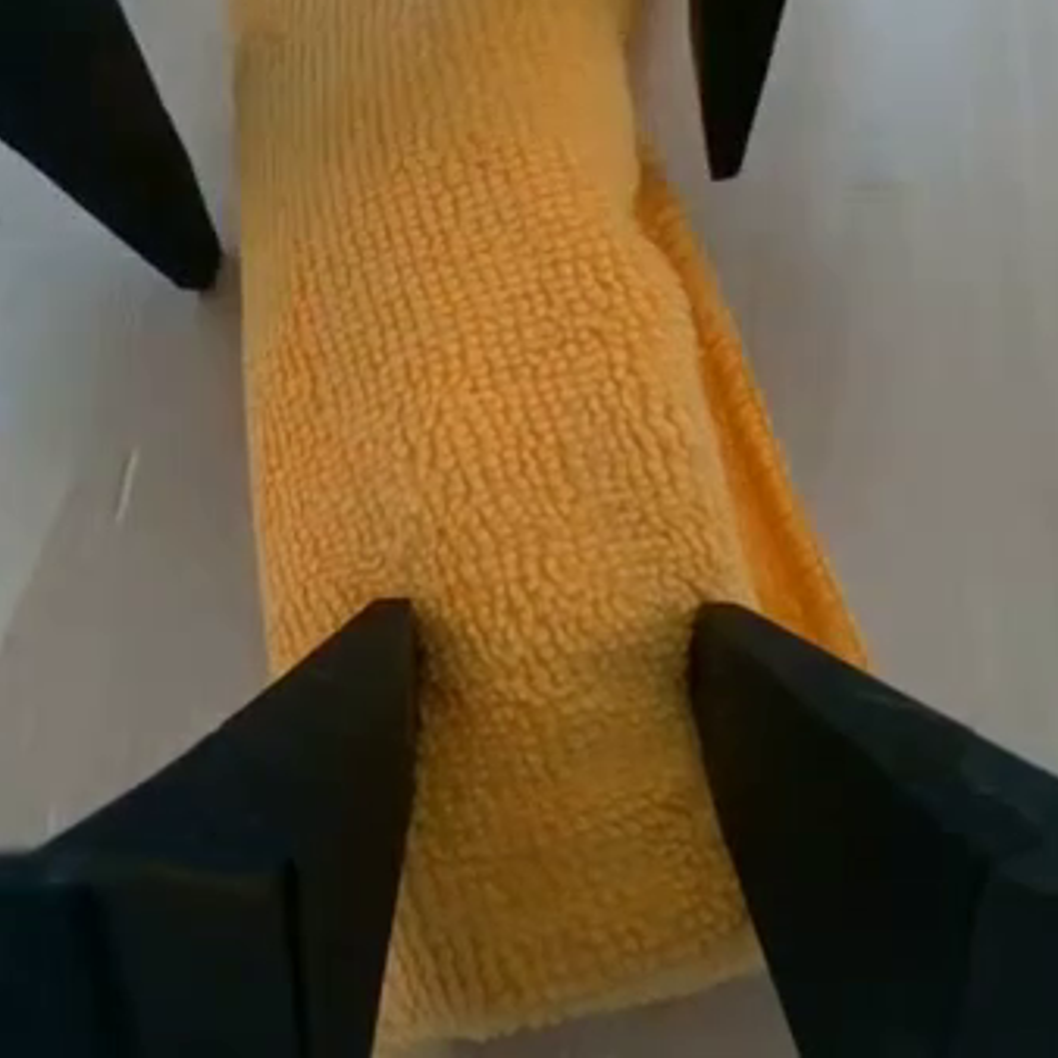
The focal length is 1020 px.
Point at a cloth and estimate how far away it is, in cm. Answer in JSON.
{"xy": [521, 461], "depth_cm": 11.4}
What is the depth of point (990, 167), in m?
0.155
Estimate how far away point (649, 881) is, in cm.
10.3
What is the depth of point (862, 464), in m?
0.136
